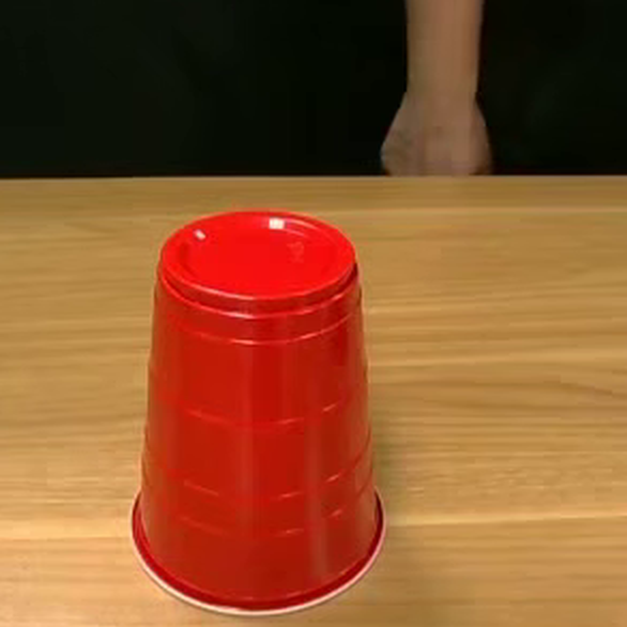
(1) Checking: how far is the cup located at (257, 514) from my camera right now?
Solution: The cup located at (257, 514) sits about 26.3 centimetres away.
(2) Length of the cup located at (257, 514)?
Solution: 13.3 centimetres or so.
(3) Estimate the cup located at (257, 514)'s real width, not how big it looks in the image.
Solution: 7.0 centimetres
